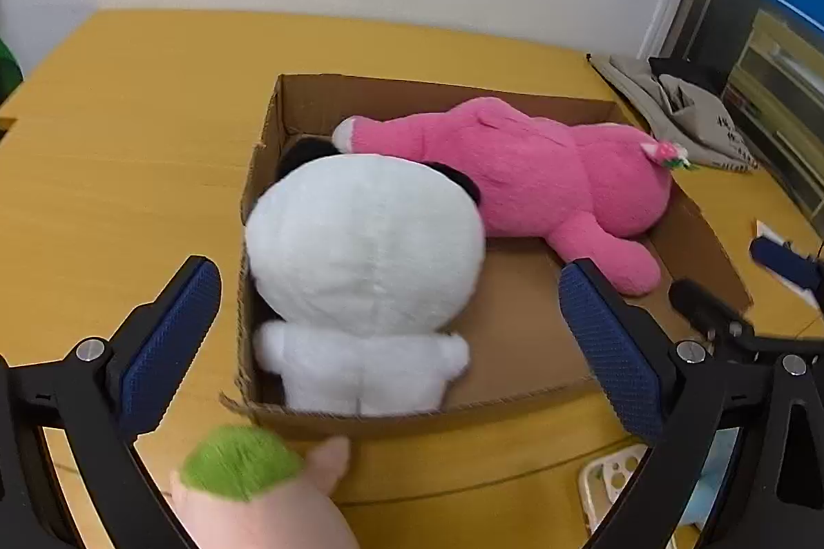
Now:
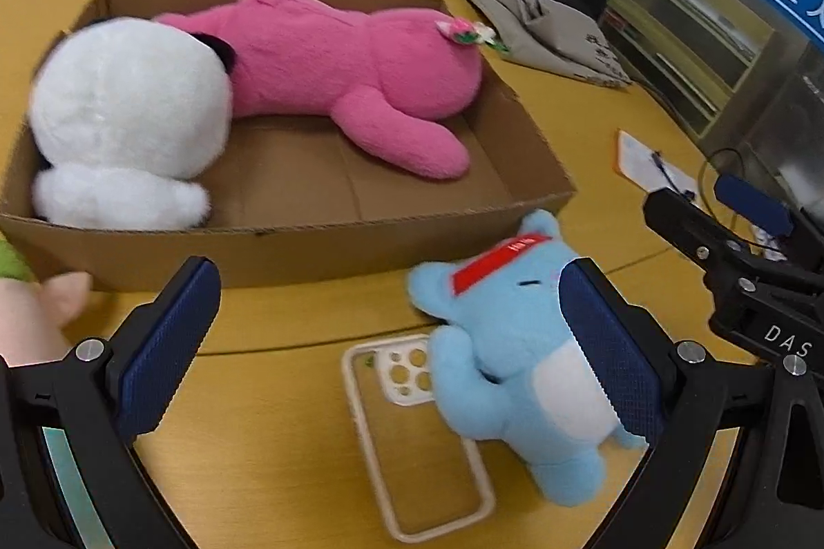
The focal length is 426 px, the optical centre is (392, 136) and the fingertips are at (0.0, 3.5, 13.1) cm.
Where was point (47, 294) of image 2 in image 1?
[313, 469]
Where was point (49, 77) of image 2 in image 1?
[295, 233]
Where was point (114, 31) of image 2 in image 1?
[373, 178]
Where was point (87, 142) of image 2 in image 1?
[359, 314]
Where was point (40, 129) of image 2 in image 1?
[277, 286]
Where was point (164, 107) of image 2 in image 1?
[449, 273]
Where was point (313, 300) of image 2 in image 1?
[550, 425]
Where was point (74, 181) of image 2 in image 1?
[334, 350]
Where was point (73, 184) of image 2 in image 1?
[333, 353]
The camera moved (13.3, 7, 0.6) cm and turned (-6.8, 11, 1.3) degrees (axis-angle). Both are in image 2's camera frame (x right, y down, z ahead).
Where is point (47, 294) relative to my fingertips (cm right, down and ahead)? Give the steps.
Match in image 1: (313, 469)
Lens distortion: too large to triangulate
Depth ≈ 18.2 cm
Right of the camera ≈ -21.1 cm
Down from the camera ≈ 9.6 cm
Offset = (right, down, depth) − fingertips = (-21.1, 9.6, 18.2) − (0.0, 3.5, 13.1) = (-21.1, 6.1, 5.1) cm
Between the fingers? no
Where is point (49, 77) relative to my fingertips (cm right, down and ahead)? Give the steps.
Match in image 1: (295, 233)
Lens distortion: too large to triangulate
Depth ≈ 21.5 cm
Right of the camera ≈ -23.1 cm
Down from the camera ≈ -4.0 cm
Offset = (right, down, depth) − fingertips = (-23.1, -4.0, 21.5) − (0.0, 3.5, 13.1) = (-23.1, -7.5, 8.4) cm
Between the fingers? no
